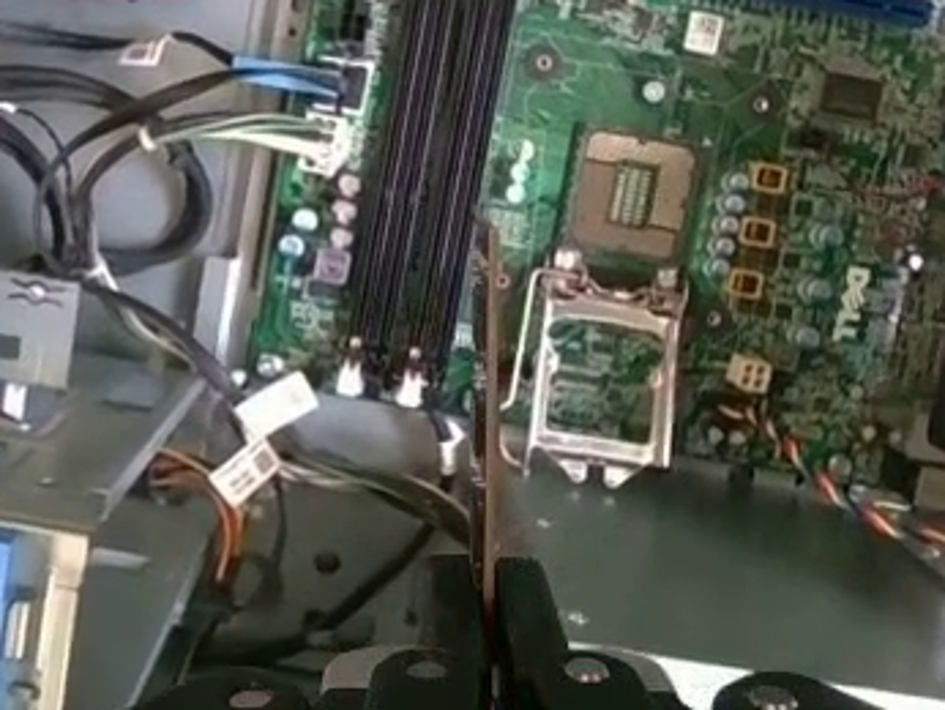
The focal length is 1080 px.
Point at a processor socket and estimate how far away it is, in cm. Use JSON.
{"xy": [610, 178], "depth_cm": 36.5}
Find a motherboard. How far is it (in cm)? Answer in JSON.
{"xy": [733, 86], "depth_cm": 36.5}
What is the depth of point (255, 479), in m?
0.345
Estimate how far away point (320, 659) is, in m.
0.396
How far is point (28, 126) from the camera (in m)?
0.351
